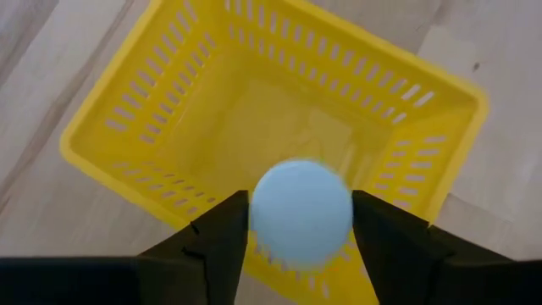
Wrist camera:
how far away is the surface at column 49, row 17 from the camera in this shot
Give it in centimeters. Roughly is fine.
19
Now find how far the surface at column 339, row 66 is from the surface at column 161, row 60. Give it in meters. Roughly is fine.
0.09
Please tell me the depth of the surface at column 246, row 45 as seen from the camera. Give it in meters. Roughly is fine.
0.17
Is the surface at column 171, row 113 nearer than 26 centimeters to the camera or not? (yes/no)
yes
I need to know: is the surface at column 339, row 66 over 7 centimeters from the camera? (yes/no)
yes
